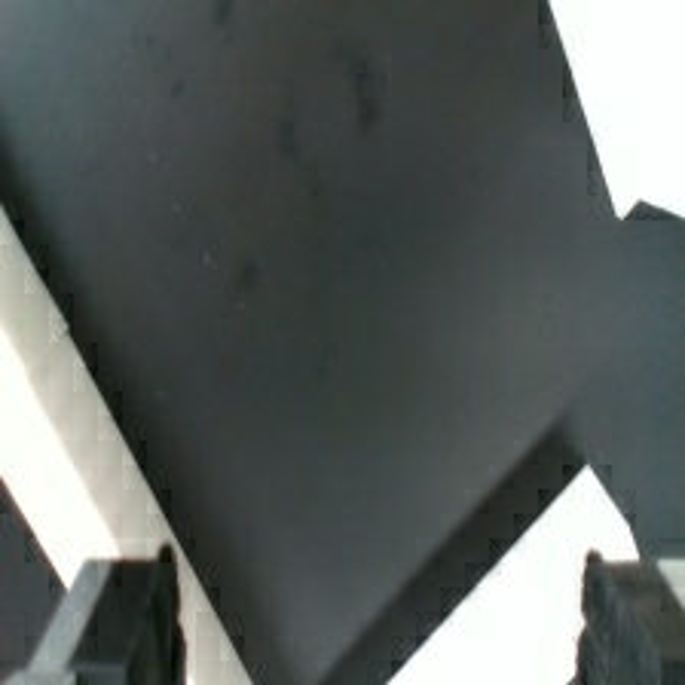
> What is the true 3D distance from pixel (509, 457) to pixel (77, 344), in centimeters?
17.6 cm.
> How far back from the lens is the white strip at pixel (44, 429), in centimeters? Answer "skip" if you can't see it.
16.4 cm.
